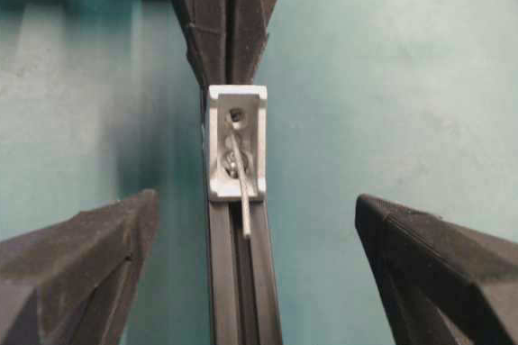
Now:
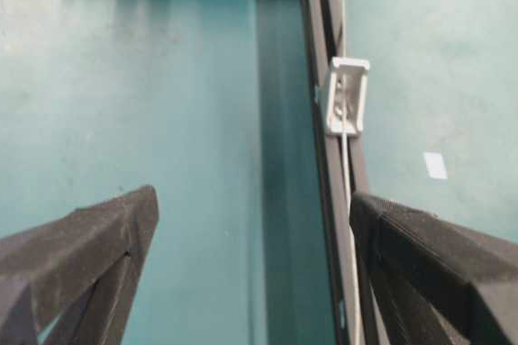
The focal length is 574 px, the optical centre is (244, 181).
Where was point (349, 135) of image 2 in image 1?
[249, 197]
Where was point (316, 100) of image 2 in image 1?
[204, 143]
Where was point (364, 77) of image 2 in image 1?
[261, 110]
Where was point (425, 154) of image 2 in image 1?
hidden
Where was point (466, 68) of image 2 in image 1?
[426, 79]
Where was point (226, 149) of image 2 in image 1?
hidden
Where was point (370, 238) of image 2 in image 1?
on the gripper
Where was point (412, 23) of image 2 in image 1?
[353, 26]
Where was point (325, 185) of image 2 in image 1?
[209, 282]
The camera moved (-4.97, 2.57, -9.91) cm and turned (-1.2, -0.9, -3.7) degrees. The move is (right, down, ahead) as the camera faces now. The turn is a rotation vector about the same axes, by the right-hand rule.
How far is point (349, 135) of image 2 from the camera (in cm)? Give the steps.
Same point in image 1: (249, 197)
Lens distortion: small
Without the rotation = (249, 197) rotated by (1.2, 0.9, 3.7) degrees = (257, 186)
Shift in x = 257 - 349 = -92 px
Pixels from centre = 257 - 244 = 13 px
Depth = (focal length * move right - pixels from centre * move ahead) / shift = (574 * (-4.97) - 13 * (-9.91)) / (-92) = (-2852.78 - (-128.83)) / (-92) = -2723.95 / (-92) = 29.6 cm
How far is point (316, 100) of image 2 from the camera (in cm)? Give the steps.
Same point in image 1: (204, 143)
Lens distortion: small
Without the rotation = (204, 143) rotated by (1.2, 0.9, 3.7) degrees = (216, 129)
Shift in x = 216 - 316 = -100 px
Pixels from centre = 216 - 244 = -28 px
Depth = (focal length * move right - pixels from centre * move ahead) / shift = (574 * (-4.97) - (-28) * (-9.91)) / (-100) = (-2852.78 - 277.48) / (-100) = -3130.26 / (-100) = 31.3 cm
